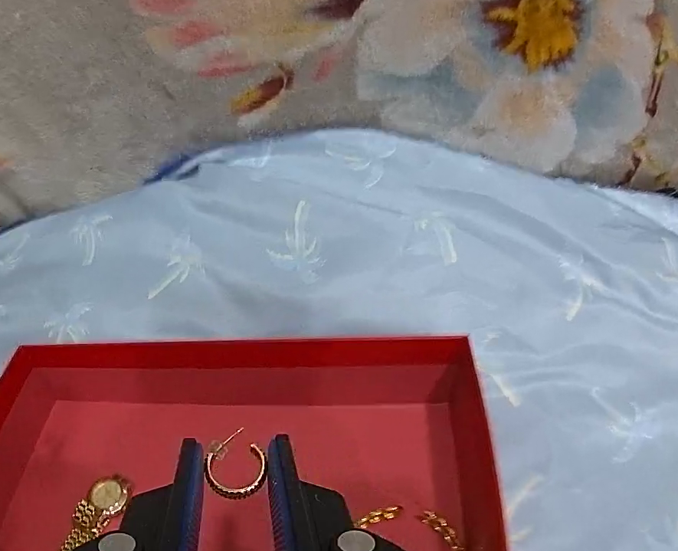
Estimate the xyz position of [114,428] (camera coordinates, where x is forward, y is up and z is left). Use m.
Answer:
(0.230, -0.083, 0.122)

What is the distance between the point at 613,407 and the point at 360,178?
0.214 meters

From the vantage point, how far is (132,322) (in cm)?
28.5

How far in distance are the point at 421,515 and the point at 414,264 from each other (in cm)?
14.1

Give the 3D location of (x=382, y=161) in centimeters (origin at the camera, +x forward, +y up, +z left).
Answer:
(32.4, 7.9, -3.2)

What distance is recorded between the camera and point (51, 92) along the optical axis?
30.4 cm

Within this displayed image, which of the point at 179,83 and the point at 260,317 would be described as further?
the point at 179,83

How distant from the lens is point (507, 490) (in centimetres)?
19.9

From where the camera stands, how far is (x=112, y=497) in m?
0.190

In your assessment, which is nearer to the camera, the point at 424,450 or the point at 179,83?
the point at 424,450

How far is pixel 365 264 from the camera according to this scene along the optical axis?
0.280m

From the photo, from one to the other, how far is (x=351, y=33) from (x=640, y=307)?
0.247 m

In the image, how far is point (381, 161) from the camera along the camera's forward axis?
1.065 feet

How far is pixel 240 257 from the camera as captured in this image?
30.1 centimetres

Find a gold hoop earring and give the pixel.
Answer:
(233, 474)

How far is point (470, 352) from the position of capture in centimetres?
20.6

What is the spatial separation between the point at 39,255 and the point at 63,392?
0.155 meters

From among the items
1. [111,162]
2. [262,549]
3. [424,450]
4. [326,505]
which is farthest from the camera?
[111,162]
